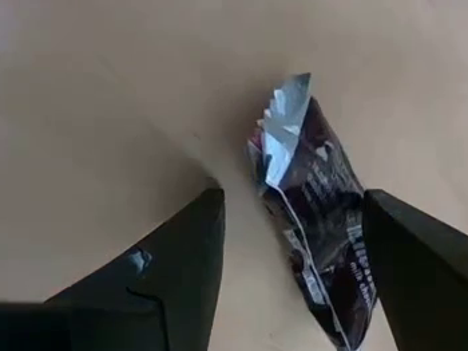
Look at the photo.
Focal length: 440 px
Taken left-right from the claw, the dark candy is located 0.1 centimeters right.
